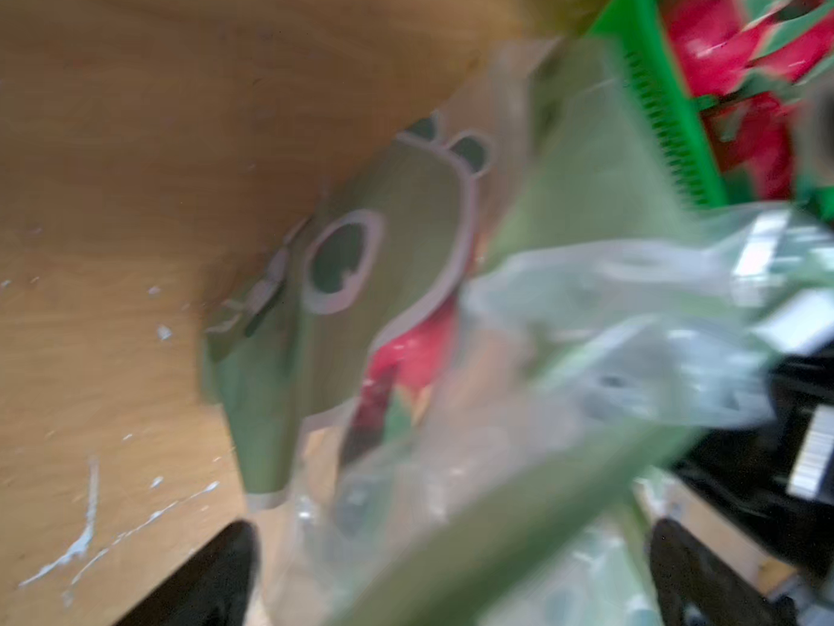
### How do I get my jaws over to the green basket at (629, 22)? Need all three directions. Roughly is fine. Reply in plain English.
It's 124 mm right, 126 mm up and 260 mm forward.

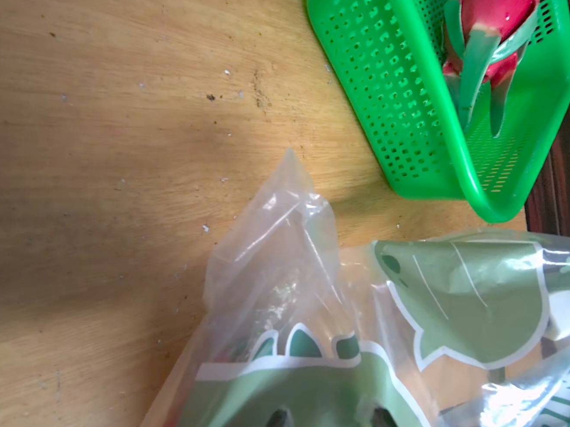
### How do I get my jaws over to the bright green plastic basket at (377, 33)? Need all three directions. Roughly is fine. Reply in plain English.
It's 34 mm right, 125 mm up and 171 mm forward.

